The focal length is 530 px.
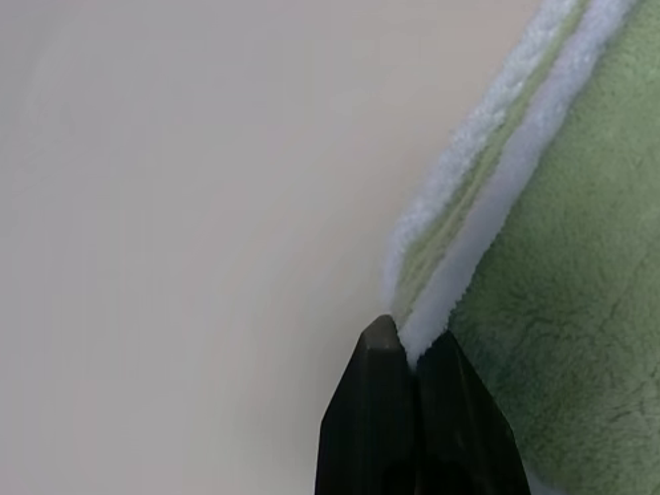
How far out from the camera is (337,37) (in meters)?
0.23

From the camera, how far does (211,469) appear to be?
21.7 cm

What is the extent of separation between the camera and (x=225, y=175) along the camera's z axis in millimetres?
247

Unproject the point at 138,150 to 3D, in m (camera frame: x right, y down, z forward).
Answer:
(-0.100, -0.050, 0.283)

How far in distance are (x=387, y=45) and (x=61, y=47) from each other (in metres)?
0.23

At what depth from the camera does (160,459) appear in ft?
0.76

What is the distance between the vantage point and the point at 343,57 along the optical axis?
226mm

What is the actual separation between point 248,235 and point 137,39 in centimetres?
15.2

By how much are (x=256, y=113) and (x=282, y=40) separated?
36 mm

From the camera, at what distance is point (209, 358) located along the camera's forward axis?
0.23 metres

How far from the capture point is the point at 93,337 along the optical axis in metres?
0.27

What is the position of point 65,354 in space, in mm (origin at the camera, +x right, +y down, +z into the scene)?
(-140, 57, 280)

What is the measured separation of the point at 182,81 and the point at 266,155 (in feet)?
0.25

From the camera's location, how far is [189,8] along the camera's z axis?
0.941ft

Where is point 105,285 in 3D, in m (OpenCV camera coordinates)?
(-0.115, 0.020, 0.274)

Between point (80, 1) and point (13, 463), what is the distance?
27.9cm

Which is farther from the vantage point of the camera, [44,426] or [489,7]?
[44,426]

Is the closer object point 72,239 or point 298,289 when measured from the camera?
point 298,289

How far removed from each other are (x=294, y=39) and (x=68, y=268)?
0.569 feet

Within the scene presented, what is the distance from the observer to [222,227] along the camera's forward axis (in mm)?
241

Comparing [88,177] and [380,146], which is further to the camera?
[88,177]
